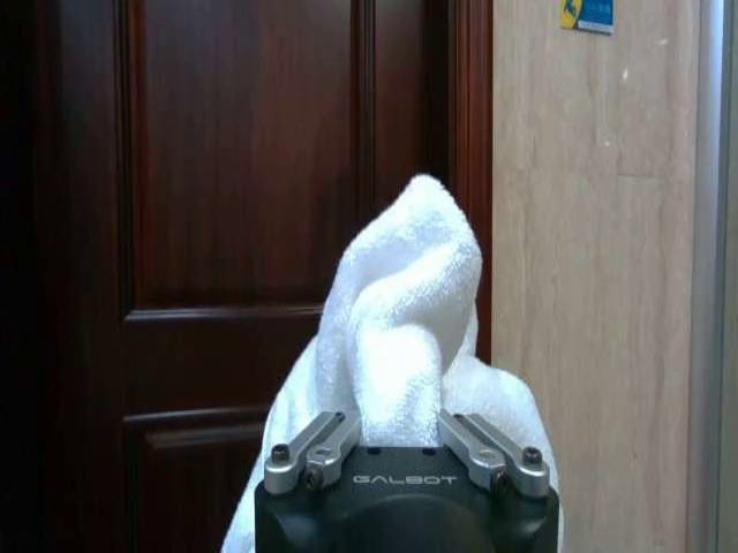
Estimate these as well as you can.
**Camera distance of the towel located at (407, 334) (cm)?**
Estimated at 17.1 cm.

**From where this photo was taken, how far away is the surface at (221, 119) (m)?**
About 0.641 m from the camera.

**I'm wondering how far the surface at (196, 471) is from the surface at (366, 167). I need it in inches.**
About 20.1 in apart.

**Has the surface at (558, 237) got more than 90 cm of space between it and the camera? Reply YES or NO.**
NO

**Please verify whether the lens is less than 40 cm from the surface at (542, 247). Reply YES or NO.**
NO

